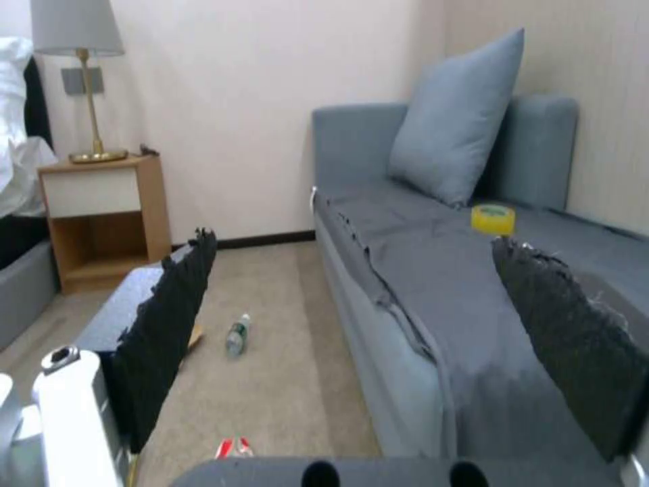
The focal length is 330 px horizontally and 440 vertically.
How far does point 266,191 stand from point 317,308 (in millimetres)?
764

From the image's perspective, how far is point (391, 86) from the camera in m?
1.875

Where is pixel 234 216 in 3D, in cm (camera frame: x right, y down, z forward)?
(-51.9, -12.3, 189.4)

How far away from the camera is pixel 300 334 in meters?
1.187

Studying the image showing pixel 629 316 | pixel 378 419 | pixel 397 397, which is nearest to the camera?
pixel 629 316

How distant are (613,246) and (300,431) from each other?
0.861 m

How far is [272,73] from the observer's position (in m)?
1.765

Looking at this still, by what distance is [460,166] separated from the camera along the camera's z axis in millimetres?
1176

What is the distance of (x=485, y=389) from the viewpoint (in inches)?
18.32

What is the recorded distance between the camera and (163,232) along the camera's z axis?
173.8cm

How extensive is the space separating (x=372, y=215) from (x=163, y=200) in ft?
3.978

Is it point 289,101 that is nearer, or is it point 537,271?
point 537,271

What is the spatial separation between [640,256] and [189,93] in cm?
184.6

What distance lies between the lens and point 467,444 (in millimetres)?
459

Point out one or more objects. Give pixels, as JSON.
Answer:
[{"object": "small clear bottle", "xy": [236, 334]}]

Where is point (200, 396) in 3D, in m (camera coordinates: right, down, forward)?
(-0.360, 0.329, 0.947)

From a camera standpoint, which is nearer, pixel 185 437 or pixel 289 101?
pixel 185 437

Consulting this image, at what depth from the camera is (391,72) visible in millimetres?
1856
